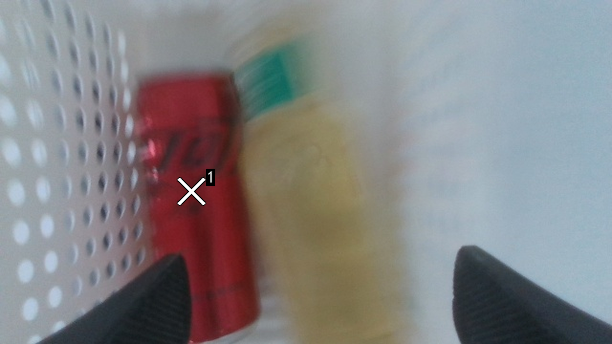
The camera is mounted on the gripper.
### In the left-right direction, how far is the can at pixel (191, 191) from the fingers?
6.3 cm left

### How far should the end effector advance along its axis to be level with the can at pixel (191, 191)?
About 10.6 cm

